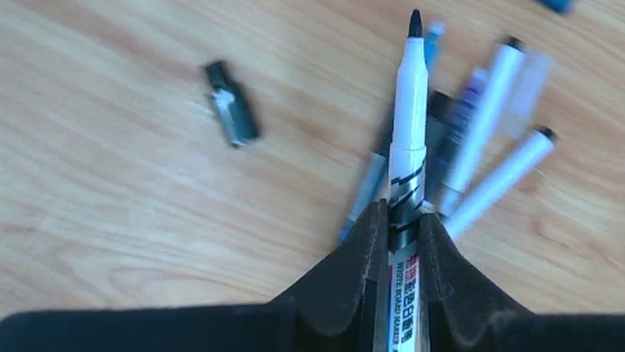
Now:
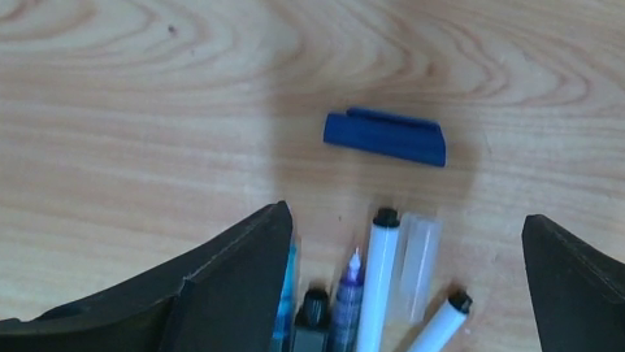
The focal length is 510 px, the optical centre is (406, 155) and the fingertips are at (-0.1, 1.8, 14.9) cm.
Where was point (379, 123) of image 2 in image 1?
out of view
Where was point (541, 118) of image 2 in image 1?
out of view
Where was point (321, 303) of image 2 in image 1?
[445, 102]
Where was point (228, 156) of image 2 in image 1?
out of view
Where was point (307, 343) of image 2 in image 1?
[430, 129]
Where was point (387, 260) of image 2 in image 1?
[509, 76]
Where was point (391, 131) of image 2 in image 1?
out of view
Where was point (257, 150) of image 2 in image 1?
out of view
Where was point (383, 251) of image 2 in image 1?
[508, 65]
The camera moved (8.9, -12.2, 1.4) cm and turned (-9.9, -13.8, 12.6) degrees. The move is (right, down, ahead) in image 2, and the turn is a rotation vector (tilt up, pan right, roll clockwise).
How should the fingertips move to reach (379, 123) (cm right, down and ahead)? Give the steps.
Same point in image 1: out of view, so can't triangulate
Depth by eye ≈ 17.1 cm
Right of the camera = (x − centre x) × depth ÷ focal length = (379 − 406) × 17.1 ÷ 510 = -0.9 cm
Down from the camera = (y − centre y) × depth ÷ focal length = (123 − 155) × 17.1 ÷ 510 = -1.1 cm
From the fingertips = (right, down, depth) − fingertips = (-0.9, -1.1, 17.1) − (-0.1, 1.8, 14.9) = (-0.8, -2.9, 2.2) cm
Is that point where the fingertips would close? no
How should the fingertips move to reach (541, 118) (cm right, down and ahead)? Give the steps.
Same point in image 1: out of view, so can't triangulate
Depth by eye ≈ 18.0 cm
Right of the camera = (x − centre x) × depth ÷ focal length = (541 − 406) × 18.0 ÷ 510 = 4.8 cm
Down from the camera = (y − centre y) × depth ÷ focal length = (118 − 155) × 18.0 ÷ 510 = -1.3 cm
From the fingertips = (right, down, depth) − fingertips = (4.8, -1.3, 18.0) − (-0.1, 1.8, 14.9) = (4.9, -3.1, 3.1) cm
Is that point where the fingertips would close? no
